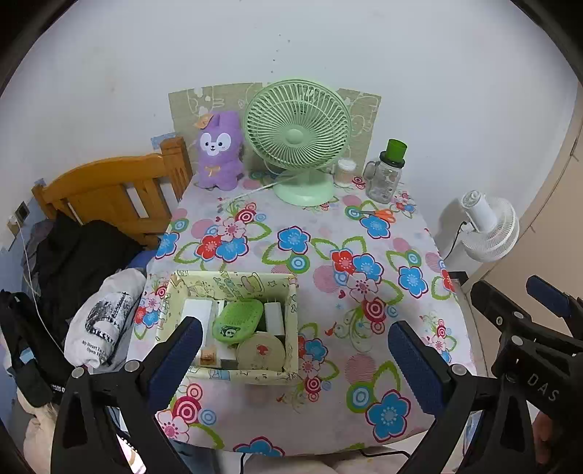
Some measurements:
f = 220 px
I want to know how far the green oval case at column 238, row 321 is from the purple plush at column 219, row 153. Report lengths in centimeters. 43.6 cm
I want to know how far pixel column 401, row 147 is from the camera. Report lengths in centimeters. 47.6 cm
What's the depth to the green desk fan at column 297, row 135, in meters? 0.383 m
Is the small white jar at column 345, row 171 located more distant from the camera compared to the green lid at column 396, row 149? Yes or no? yes
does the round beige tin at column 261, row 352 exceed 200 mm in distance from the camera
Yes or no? yes
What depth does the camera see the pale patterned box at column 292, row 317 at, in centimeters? 29.6 cm
